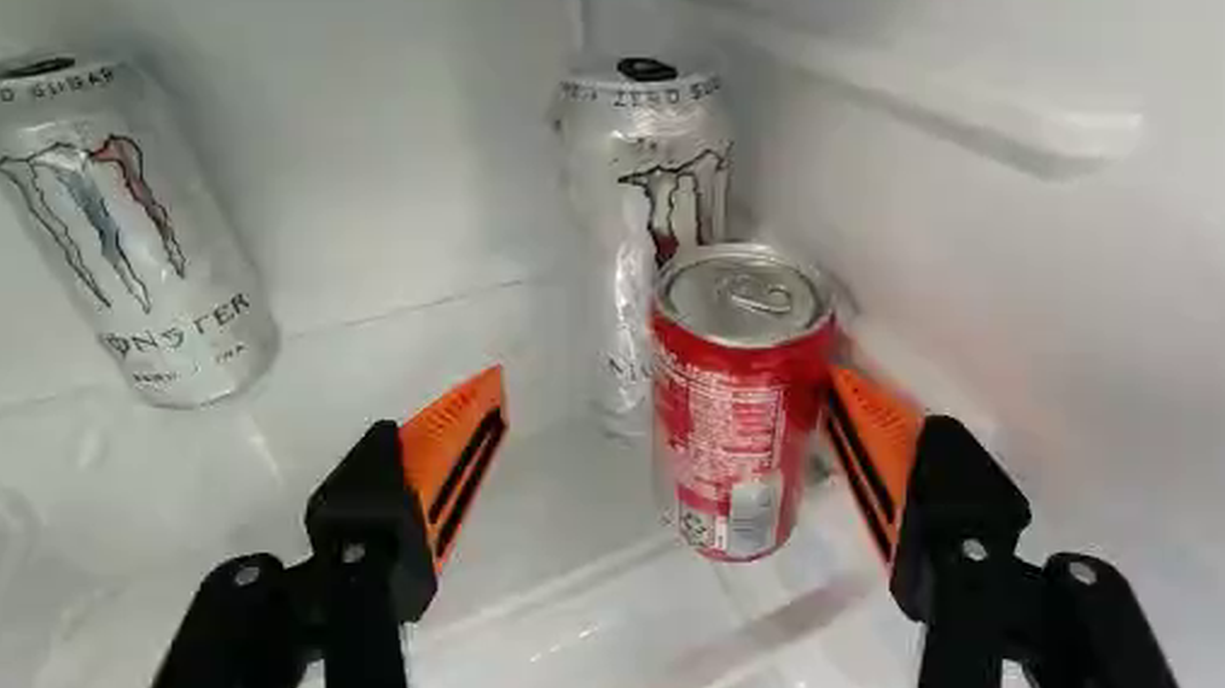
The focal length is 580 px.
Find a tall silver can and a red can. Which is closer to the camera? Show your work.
Tall silver can: pixel (90, 158), depth: about 20.8 cm
Red can: pixel (740, 312), depth: about 16.6 cm
Compare the depths: 16.6 < 20.8
Answer: red can
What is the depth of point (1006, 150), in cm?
13.3
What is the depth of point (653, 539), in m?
0.387
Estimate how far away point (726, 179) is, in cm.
20.3
